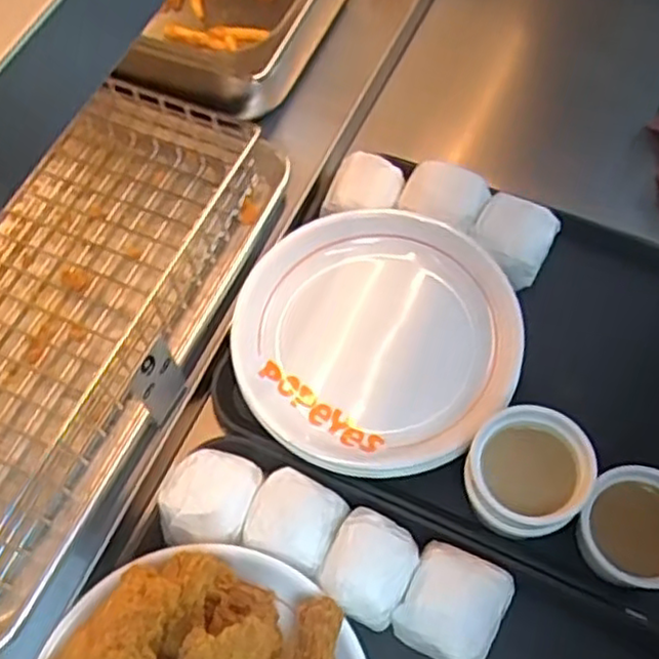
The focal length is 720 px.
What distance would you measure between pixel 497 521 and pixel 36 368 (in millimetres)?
368

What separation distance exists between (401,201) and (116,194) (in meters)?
0.249

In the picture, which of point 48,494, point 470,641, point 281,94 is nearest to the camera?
point 470,641

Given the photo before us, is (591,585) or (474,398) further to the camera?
(474,398)

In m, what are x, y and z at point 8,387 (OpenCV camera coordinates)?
(-0.250, 0.046, 0.556)

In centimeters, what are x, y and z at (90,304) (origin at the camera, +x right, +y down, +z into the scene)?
(-19.7, -2.0, 59.2)

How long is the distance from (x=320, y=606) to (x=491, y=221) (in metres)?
0.332

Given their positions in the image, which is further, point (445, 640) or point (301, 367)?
point (301, 367)

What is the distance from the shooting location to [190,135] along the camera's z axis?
0.613 metres

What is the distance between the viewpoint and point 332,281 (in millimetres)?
600

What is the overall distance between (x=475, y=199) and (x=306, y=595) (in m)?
0.352

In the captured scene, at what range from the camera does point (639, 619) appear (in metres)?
0.472

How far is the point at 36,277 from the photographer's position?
59.9 cm

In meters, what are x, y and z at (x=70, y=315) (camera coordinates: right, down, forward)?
(-0.214, -0.011, 0.593)

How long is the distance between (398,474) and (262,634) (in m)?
0.170

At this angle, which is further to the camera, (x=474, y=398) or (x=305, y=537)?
(x=474, y=398)

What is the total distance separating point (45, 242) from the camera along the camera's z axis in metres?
0.618

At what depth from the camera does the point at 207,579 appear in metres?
0.402

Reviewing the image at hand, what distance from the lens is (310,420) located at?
555 mm

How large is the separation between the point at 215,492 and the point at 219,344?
11.9 centimetres

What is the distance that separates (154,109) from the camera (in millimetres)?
598

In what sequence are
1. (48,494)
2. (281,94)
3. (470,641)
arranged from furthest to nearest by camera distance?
(281,94), (48,494), (470,641)

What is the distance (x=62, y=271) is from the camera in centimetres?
59.9
